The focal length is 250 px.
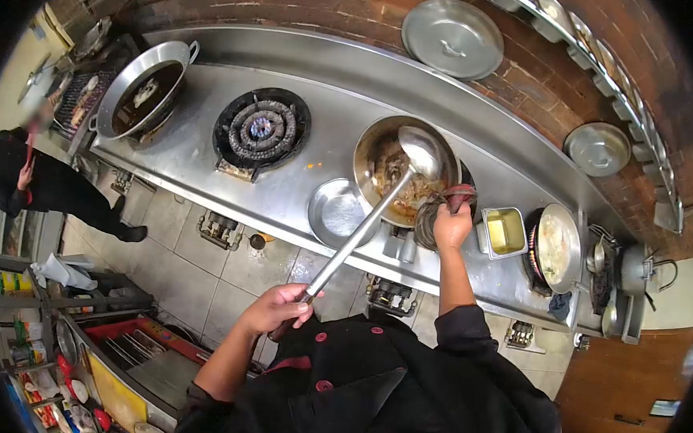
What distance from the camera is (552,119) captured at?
1.926 ft

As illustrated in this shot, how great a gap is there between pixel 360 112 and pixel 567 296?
3.641 ft

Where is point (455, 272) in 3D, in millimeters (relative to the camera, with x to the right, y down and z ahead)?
(213, 108, 439)

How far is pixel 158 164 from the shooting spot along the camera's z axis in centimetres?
68.0

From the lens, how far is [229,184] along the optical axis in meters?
0.699

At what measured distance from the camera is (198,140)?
0.713 m

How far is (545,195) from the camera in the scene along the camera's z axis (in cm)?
81.3

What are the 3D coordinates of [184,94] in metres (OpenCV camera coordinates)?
(-0.658, -0.505, 0.748)

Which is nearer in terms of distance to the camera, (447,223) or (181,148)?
(447,223)

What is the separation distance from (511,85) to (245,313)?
951mm

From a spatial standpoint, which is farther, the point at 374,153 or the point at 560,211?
the point at 560,211

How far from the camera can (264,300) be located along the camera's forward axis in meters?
0.377

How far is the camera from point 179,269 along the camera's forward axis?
52.26 inches

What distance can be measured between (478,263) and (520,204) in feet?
1.060

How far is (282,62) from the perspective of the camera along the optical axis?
0.786 meters

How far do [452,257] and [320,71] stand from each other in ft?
2.499

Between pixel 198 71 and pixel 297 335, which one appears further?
pixel 198 71

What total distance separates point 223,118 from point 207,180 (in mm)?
233

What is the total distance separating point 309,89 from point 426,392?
946 mm

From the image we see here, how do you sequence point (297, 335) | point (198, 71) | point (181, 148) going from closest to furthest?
point (297, 335) < point (181, 148) < point (198, 71)

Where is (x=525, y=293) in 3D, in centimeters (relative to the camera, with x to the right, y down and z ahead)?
(65.5, 27.4, 69.1)

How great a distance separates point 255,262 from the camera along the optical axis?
138.1 cm

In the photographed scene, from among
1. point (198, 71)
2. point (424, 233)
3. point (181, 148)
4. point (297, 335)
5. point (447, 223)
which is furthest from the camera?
point (198, 71)
